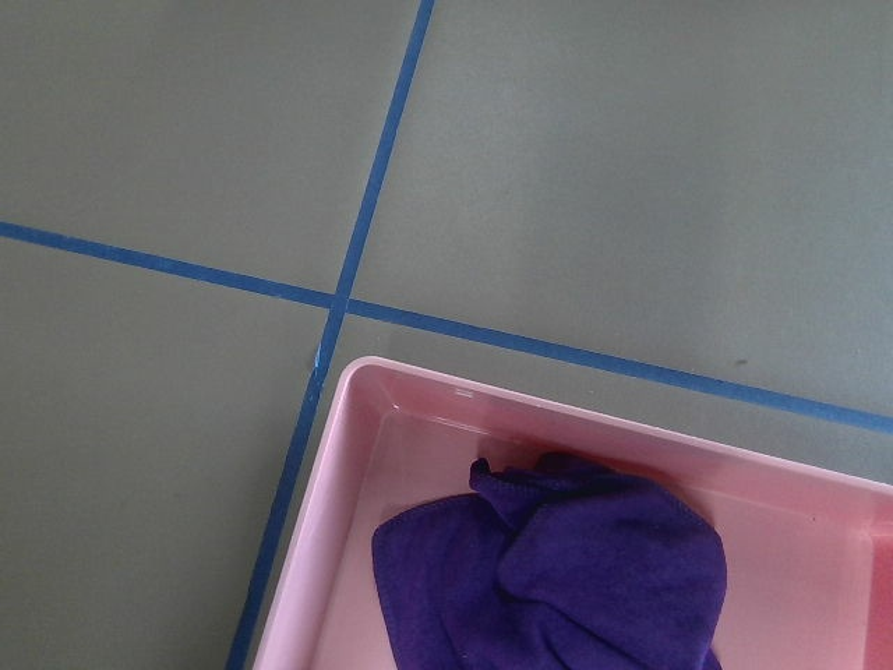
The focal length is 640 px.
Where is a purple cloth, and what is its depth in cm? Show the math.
Pixel: (568, 566)
Endpoints: (374, 561), (724, 561)
Apparent size = 724 - 374 = 350 px
Real size ≈ 19.2 cm
Distance from the camera = focal length × real size / apparent size = 640 × 19.2 / 350 = 35.1 cm
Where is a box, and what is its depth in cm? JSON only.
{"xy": [807, 531], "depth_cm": 38.1}
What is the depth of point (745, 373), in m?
0.409
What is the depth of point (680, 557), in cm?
34.3
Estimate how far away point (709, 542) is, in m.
0.349
